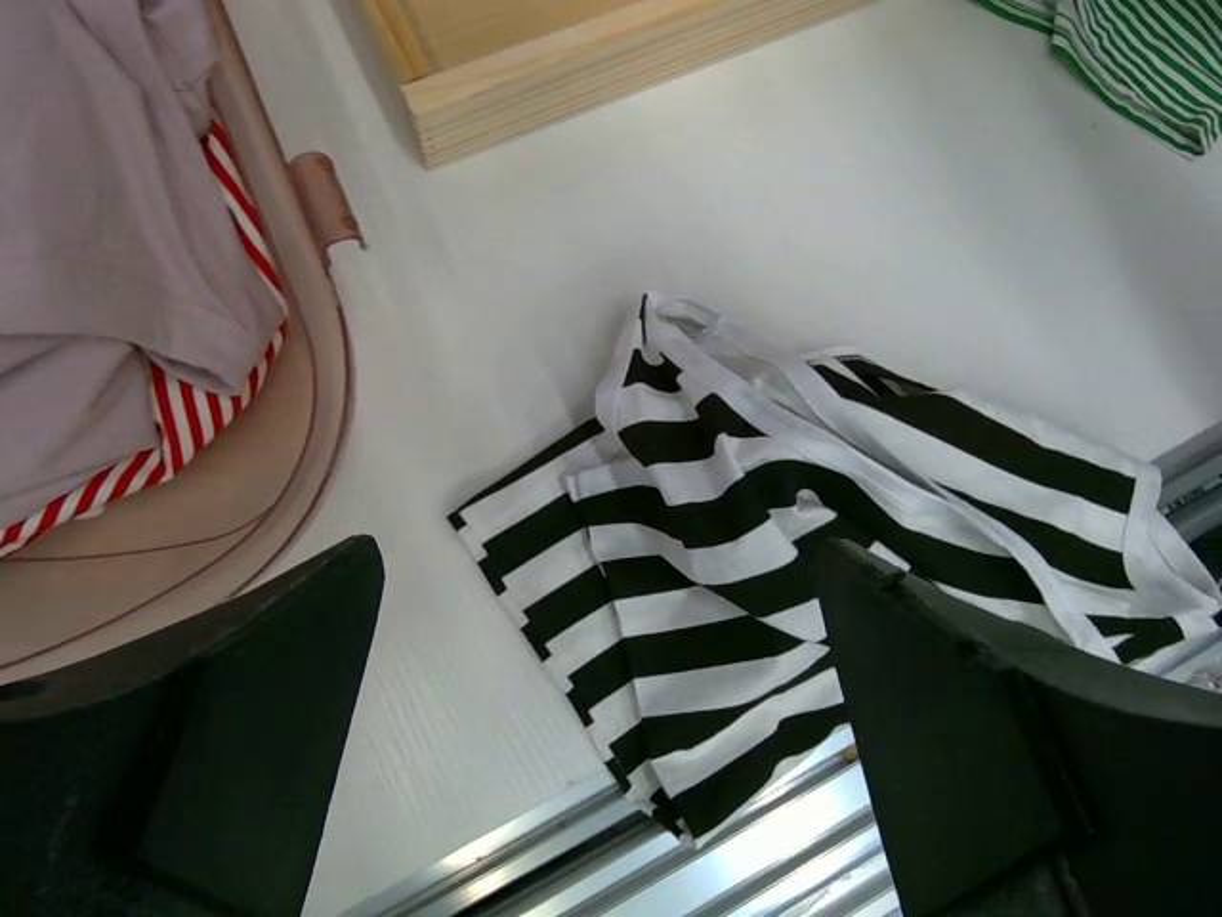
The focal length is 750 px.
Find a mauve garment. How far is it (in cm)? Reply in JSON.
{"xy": [125, 266], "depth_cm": 27.9}
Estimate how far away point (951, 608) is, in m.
0.11
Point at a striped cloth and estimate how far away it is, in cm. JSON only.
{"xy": [1148, 56], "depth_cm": 43.3}
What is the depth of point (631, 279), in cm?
39.5
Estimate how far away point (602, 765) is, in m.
0.36
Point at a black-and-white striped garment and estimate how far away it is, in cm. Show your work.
Position in the image: (642, 553)
Opposite edges: (521, 629), (1039, 422)
Span in the image = √((1039 − 521)² + (629 − 422)²) = 558 px
Physical span ≈ 26.8 cm
Depth = focal length × physical span ÷ span in the image = 750 × 26.8 ÷ 558 = 36.0 cm
